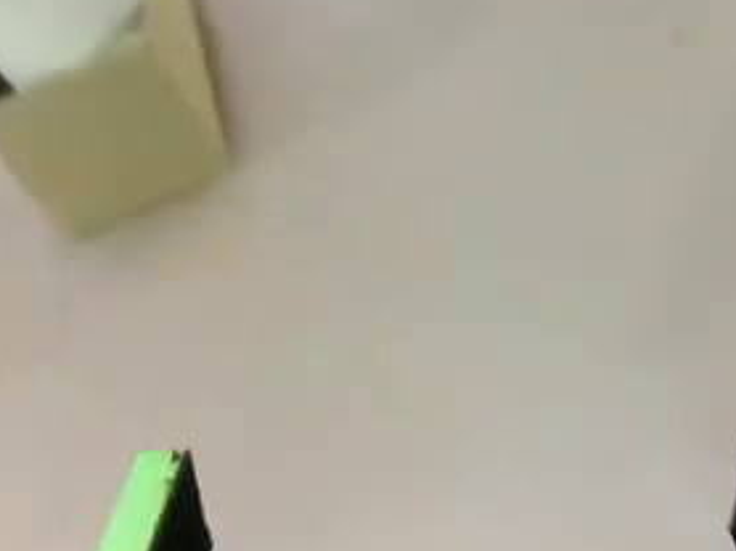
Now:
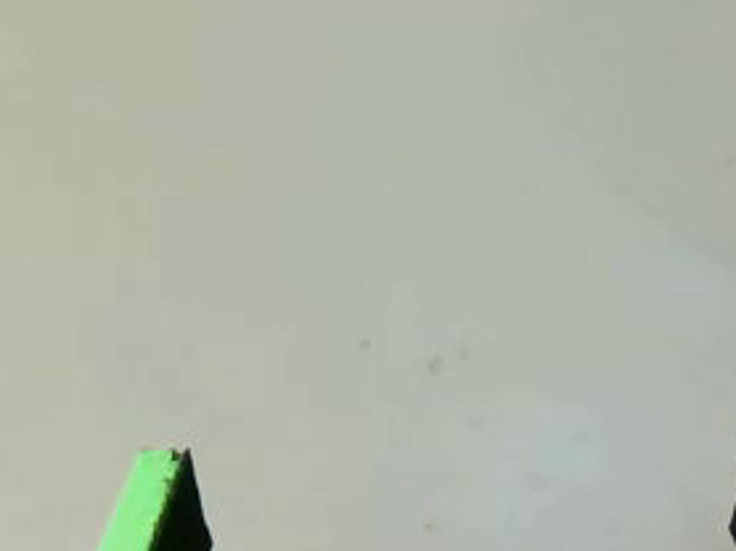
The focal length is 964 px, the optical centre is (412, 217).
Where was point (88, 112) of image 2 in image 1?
[194, 288]
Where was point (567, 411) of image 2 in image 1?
out of view
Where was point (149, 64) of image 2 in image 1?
[267, 253]
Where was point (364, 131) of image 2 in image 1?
[476, 387]
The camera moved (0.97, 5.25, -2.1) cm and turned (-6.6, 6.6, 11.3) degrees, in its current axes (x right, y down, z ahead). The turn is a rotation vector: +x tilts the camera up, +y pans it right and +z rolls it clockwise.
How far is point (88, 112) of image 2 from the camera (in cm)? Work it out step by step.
Match in image 1: (194, 288)
Lens distortion: too large to triangulate
Depth: about 40.2 cm
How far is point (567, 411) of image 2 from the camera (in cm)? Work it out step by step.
Match in image 1: out of view, so can't triangulate
Depth: about 30.3 cm
